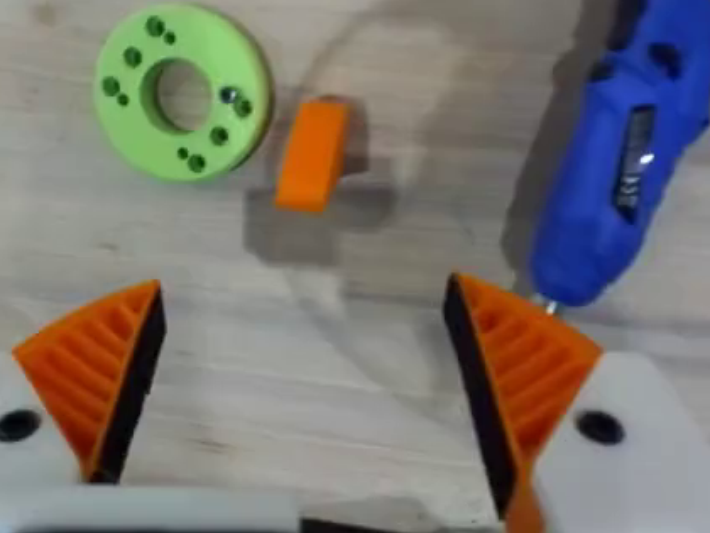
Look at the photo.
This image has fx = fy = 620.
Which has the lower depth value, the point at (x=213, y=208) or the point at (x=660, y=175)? The point at (x=660, y=175)
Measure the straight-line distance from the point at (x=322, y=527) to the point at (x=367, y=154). About 0.239 metres
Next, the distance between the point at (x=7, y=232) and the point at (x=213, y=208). About 0.130 metres
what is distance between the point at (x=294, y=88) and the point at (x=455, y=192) About 0.099 metres
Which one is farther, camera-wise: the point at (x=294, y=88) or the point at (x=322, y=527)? The point at (x=322, y=527)
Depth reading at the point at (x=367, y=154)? About 0.326 metres
